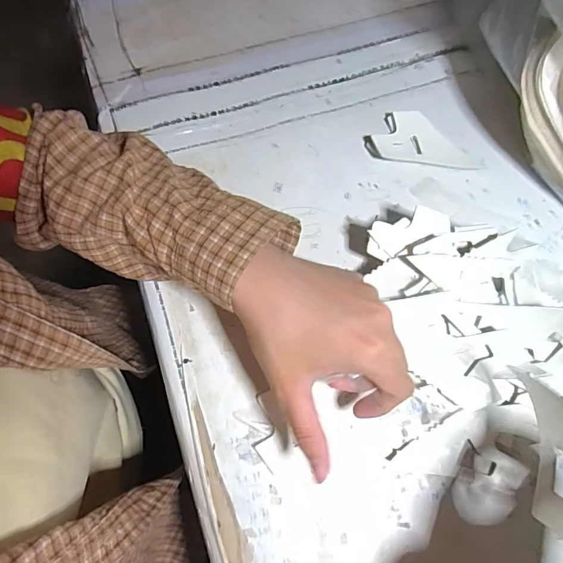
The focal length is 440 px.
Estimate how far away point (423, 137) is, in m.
0.367
